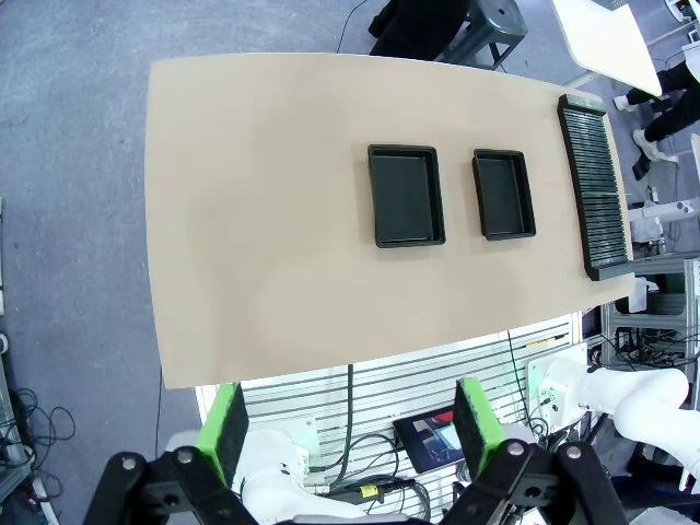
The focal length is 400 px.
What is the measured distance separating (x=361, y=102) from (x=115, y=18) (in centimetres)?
149.0

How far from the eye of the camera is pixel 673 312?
5.429 feet

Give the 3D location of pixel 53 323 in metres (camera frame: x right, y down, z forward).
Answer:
(-1.196, 0.222, 1.254)

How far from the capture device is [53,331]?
1.253 m

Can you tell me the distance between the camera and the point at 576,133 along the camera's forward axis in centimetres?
86.0

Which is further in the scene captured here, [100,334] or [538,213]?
[100,334]

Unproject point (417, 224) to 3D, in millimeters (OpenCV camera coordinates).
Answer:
(127, -82, 739)

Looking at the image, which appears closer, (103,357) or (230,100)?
(230,100)

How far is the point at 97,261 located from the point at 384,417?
1.218 m

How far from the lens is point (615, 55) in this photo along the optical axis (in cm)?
99.9

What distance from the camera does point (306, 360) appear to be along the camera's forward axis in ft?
2.203

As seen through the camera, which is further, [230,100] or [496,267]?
[496,267]

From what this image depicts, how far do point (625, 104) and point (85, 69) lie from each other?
3.352m

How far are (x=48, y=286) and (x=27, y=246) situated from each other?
19.6cm

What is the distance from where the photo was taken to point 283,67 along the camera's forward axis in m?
0.675

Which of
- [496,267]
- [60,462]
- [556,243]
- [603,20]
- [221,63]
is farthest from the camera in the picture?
[60,462]

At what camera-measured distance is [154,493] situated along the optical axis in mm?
88

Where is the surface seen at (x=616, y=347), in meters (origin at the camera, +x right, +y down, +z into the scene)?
(1.502, 0.448, 1.837)

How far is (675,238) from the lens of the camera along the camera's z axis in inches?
99.05

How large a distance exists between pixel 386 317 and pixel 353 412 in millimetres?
266

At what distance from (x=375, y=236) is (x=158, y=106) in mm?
460

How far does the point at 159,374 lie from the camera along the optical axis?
4.525ft

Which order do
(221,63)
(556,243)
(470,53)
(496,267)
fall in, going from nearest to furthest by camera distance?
(221,63) < (496,267) < (556,243) < (470,53)
